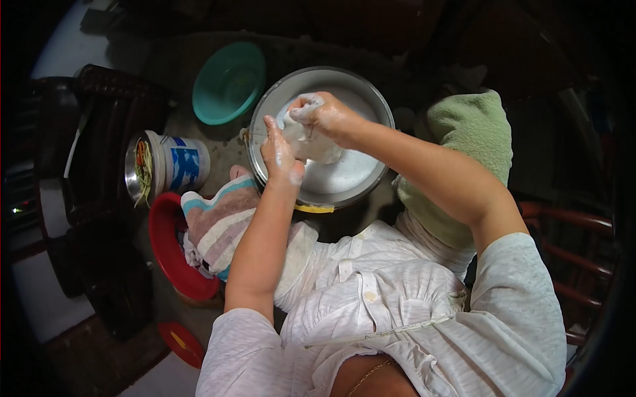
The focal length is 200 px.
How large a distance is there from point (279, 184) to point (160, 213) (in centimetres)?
58.3

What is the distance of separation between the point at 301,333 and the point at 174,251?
26.37 inches

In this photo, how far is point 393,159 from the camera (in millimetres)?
250

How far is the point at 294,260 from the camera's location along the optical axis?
402 mm

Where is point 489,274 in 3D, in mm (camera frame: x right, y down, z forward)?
(167, 71, 133)

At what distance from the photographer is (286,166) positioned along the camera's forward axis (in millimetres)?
314

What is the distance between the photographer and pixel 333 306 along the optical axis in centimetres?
23.8

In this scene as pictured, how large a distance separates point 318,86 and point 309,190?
0.933ft

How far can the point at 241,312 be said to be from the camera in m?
0.242

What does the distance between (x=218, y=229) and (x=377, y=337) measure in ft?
1.027

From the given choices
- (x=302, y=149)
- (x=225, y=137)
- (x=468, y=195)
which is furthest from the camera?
(x=225, y=137)

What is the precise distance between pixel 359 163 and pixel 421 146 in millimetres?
271

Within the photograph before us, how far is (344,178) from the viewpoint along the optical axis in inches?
20.15

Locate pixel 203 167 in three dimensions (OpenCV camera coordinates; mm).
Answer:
(-504, -146, 807)

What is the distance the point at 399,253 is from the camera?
31.8cm

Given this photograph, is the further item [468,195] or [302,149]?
[302,149]

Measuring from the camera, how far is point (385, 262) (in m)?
0.301

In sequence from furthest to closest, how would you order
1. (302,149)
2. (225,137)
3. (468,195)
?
(225,137), (302,149), (468,195)

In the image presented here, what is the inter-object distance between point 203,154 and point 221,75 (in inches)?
14.68

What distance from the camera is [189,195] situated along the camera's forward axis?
0.389 metres

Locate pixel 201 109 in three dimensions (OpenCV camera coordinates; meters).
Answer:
(-0.498, -0.391, 0.717)
